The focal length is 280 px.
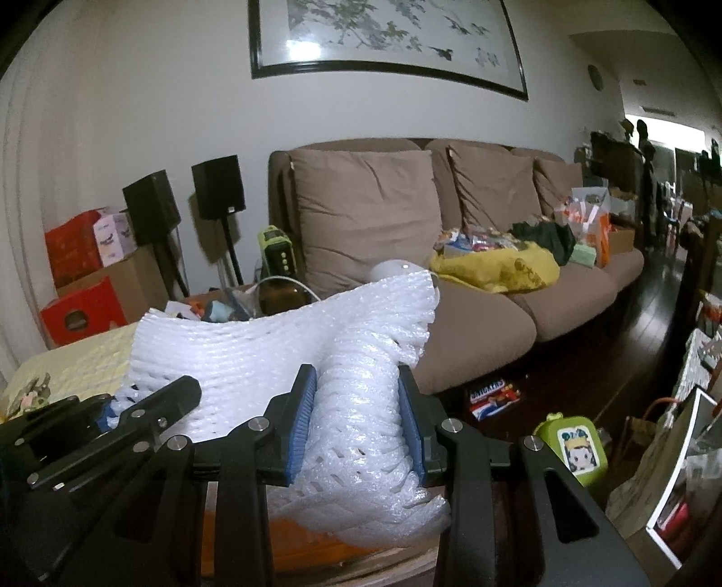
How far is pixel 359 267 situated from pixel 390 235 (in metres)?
0.157

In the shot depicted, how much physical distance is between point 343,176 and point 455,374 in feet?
2.335

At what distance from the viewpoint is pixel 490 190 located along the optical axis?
1030mm

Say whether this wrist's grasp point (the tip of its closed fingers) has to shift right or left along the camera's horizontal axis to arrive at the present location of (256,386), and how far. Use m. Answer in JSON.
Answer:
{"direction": "left", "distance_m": 0.052}

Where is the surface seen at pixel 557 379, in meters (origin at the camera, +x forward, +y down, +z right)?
(0.845, 0.315, 0.802)

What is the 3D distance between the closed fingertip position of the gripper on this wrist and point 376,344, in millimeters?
27

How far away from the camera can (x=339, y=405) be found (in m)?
0.089

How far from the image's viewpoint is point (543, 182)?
3.632 feet

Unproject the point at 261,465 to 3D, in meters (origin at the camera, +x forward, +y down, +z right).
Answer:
(0.062, 0.045, -0.025)

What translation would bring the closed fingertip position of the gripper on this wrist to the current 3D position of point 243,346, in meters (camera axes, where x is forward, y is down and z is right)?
(0.016, -0.011, -0.063)

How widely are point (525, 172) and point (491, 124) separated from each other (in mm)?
403

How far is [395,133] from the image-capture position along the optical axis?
111.8cm

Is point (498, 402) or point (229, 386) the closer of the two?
point (229, 386)

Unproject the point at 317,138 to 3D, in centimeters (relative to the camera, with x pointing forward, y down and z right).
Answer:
(103.6, -68.7, -15.9)

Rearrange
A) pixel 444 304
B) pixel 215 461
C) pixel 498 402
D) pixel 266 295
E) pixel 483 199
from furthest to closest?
1. pixel 483 199
2. pixel 498 402
3. pixel 444 304
4. pixel 266 295
5. pixel 215 461

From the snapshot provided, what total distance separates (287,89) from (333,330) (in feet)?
4.006

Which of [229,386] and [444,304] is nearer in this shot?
[229,386]

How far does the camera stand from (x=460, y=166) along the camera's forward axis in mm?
1017

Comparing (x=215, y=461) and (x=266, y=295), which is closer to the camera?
(x=215, y=461)

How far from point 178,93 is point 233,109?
285 millimetres

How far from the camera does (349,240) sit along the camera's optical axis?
2.811ft

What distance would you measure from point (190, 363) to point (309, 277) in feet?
2.397

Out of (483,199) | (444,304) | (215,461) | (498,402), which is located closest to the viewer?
(215,461)

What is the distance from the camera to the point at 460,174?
3.366 ft

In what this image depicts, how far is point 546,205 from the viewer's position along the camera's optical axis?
111.6 centimetres

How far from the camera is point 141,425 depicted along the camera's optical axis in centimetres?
7.5

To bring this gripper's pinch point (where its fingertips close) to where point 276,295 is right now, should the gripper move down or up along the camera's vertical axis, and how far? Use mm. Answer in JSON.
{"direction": "up", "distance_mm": 43}
